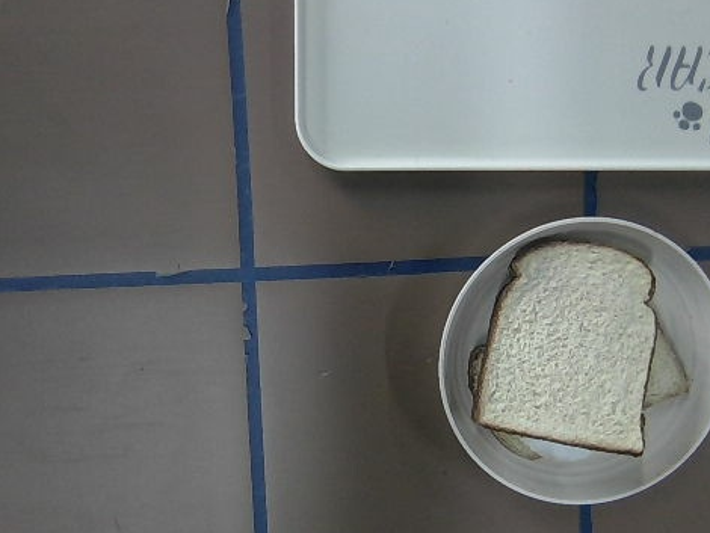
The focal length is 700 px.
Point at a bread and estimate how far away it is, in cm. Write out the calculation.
Pixel: (570, 349)
Edges: (556, 442), (585, 243)
Size in pixels = sqrt((585 - 556)^2 + (442 - 243)^2) = 201 px
Real size: about 13.3 cm
Distance from the camera = focal length * real size / size in pixels = 700 * 13.3 / 201 = 46.3 cm
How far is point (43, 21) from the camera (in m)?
0.47
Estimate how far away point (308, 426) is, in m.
0.50
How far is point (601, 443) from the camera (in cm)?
45.1
